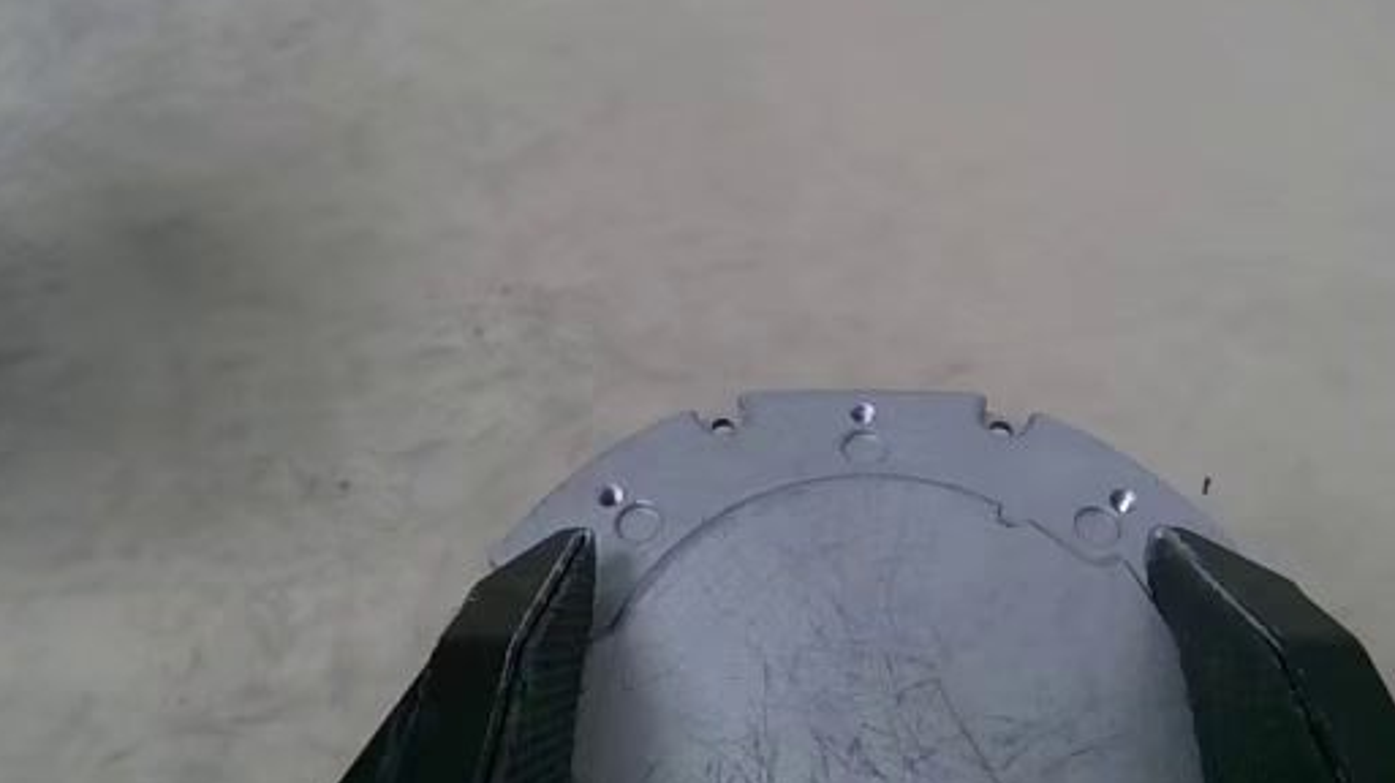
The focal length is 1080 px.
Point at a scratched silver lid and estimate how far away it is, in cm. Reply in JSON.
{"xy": [890, 781], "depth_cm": 9.0}
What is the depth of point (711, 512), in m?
0.110
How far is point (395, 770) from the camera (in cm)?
7.2
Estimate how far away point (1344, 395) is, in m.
0.141
